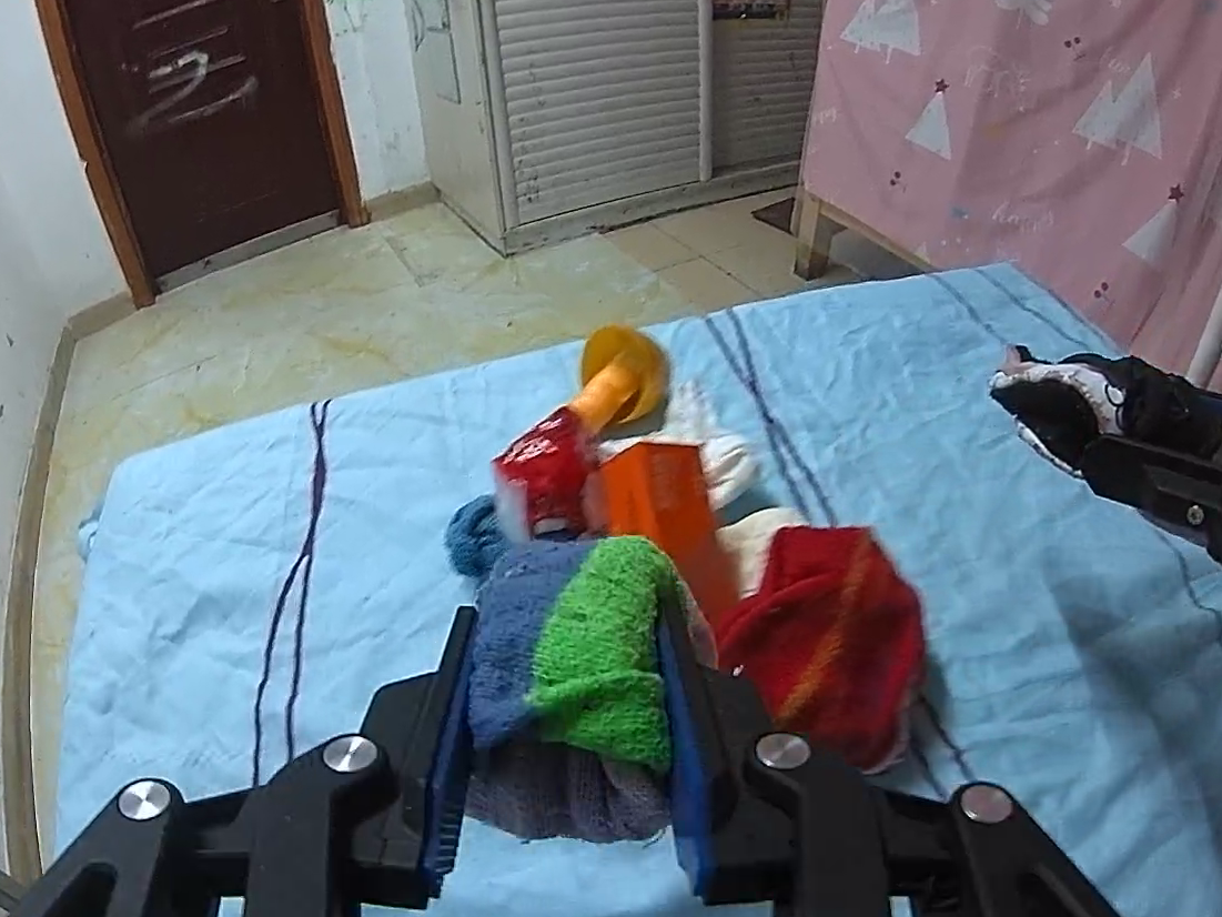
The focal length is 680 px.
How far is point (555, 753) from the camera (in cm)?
9.3
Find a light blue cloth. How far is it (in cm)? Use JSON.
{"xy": [1100, 675], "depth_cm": 18.1}
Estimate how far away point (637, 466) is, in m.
0.191
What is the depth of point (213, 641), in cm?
22.1
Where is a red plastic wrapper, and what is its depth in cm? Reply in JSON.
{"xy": [545, 480], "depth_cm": 19.8}
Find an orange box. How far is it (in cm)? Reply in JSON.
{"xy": [656, 495], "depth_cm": 18.8}
